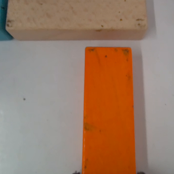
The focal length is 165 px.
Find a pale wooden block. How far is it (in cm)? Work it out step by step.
Pixel: (75, 9)
Opposite edges: (7, 13), (146, 13)
Size in pixels = 146 − 7 = 139 px
Real size ≈ 8.8 cm
Distance from the camera = focal length × real size / size in pixels = 165 × 8.8 / 139 = 10.4 cm
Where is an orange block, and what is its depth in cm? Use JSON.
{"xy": [107, 114], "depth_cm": 9.3}
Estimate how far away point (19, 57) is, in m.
0.111
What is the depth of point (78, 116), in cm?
10.6
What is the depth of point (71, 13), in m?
0.104
